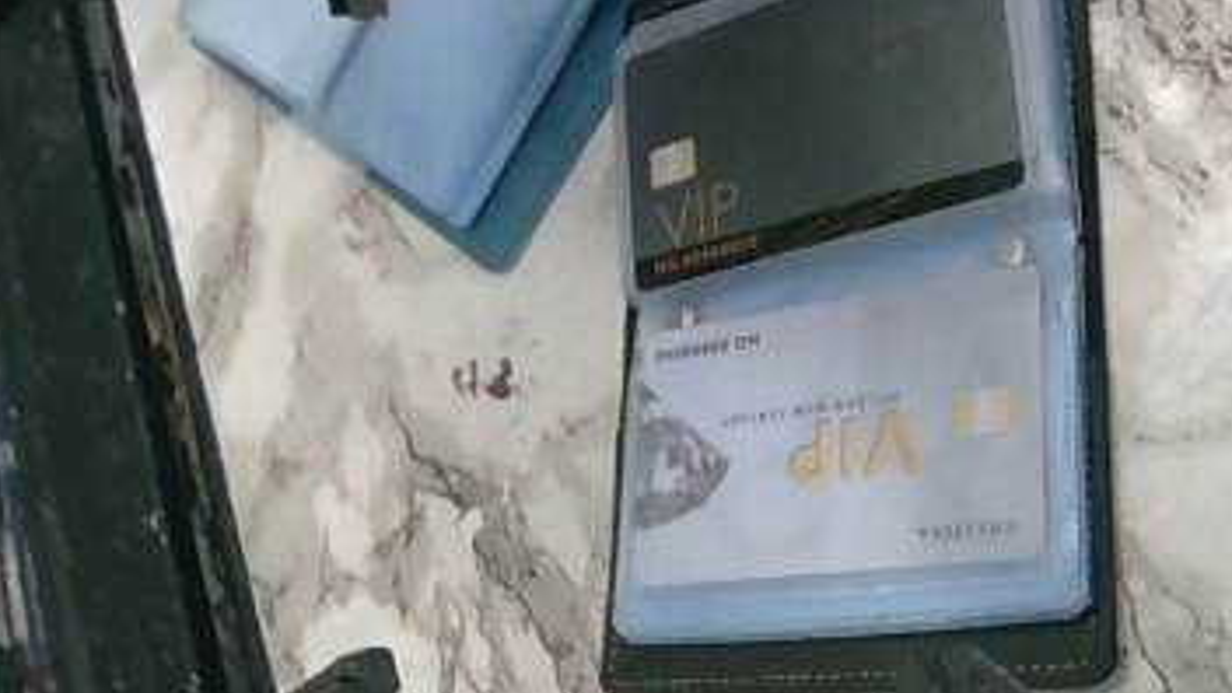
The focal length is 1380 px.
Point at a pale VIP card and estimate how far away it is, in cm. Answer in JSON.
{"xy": [859, 435], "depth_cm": 25.8}
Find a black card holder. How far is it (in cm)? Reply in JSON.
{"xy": [1062, 652], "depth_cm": 23.2}
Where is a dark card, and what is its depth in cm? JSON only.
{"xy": [845, 110], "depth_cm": 26.7}
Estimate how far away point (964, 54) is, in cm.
25.5
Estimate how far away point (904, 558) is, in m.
0.247
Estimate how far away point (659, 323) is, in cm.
28.6
